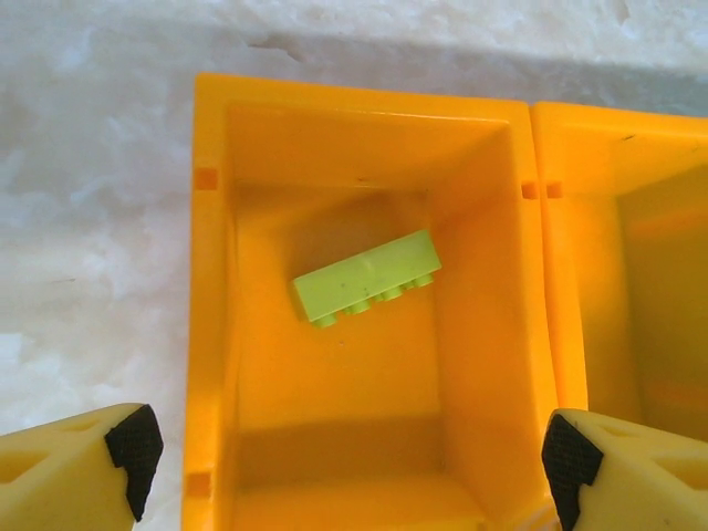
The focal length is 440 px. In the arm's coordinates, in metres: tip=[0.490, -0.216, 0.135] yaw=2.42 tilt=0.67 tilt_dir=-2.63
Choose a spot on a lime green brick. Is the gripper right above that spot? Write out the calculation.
Lime green brick: at (377, 276)
Where the gripper would land: (288, 381)
Error right in the image: about 0.032 m
Error up in the image: about 0.047 m
Image right, in the arm's axes = (cos(yaw), sin(yaw)) = (cos(2.42), sin(2.42)) = (-0.751, 0.661)
Image up, in the arm's axes = (-sin(yaw), cos(yaw)) = (-0.661, -0.751)
Move = error right * image right + error up * image up = 0.032 * (-0.751, 0.661) + 0.047 * (-0.661, -0.751) = (-0.055, -0.014) m
Target = tip + move = (0.490, -0.216) + (-0.055, -0.014) = (0.435, -0.230) m
Length of the move = sqrt((-0.055)^2 + (-0.014)^2) = 0.057 m
Lined up (within 0.02 m)? 0.057 >= 0.02, so no
